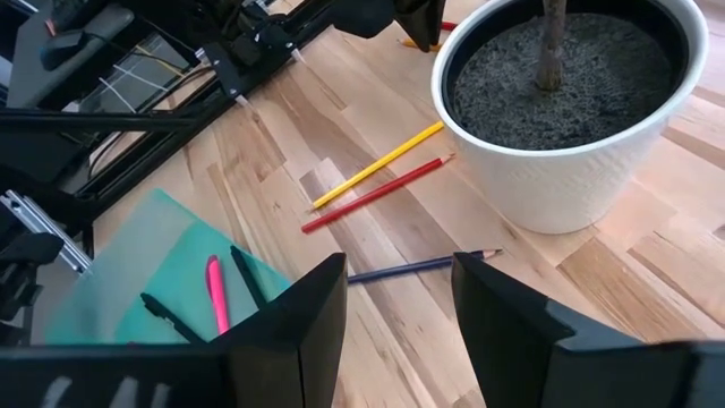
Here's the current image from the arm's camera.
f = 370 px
Which half of the frame is the worse place to drop a tool that must not touch the pink pen at x=215, y=279, left or right? left
Poking the yellow pencil at x=424, y=135 so it drifts away from the pink pen at x=215, y=279: right or left side, as the camera sees it? left
